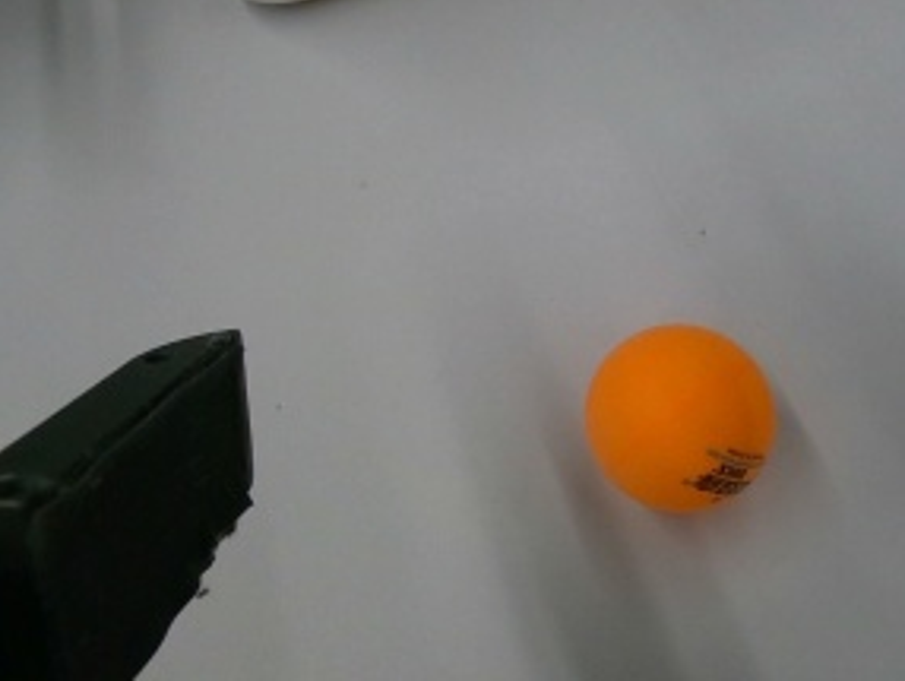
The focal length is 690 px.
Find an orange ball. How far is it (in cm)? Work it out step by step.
Pixel: (681, 413)
Edges: (613, 351), (745, 483)
Size in the image = √((745 − 613)² + (483 − 351)²) = 187 px
True size ≈ 3.8 cm
Distance = focal length × true size ÷ size in the image = 690 × 3.8 ÷ 187 = 14.0 cm
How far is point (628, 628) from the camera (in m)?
0.15
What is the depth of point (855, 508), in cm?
15.8
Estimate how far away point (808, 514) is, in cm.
15.8
